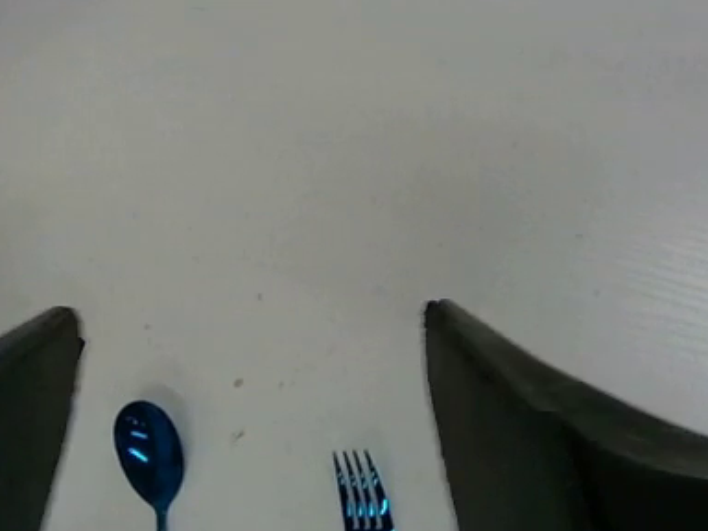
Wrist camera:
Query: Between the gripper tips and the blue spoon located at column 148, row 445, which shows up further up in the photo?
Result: In the photo, the gripper tips appear further up.
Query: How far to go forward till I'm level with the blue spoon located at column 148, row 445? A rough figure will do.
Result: I'd say 7 centimeters.
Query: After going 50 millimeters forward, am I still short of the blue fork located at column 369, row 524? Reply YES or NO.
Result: NO
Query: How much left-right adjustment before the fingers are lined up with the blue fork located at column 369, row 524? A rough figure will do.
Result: Best guess: 5 centimeters right.
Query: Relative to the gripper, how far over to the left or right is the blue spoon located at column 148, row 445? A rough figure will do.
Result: I'd say 6 centimeters left.
